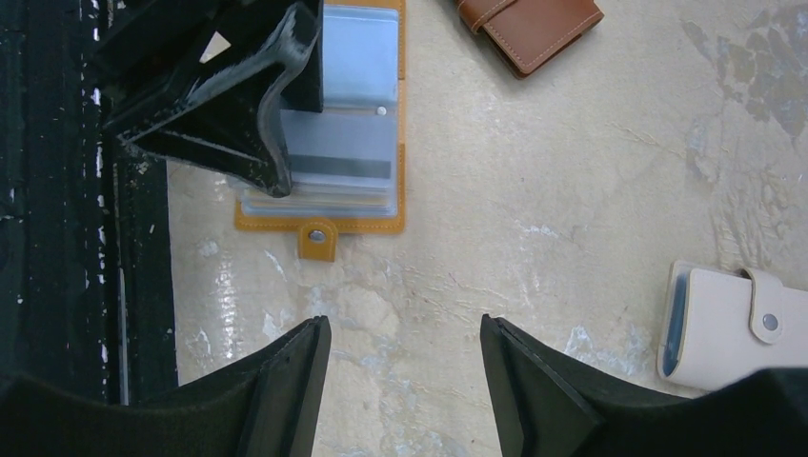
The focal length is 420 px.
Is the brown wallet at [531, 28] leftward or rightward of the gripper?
right
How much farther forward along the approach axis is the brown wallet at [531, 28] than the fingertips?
19.9 cm
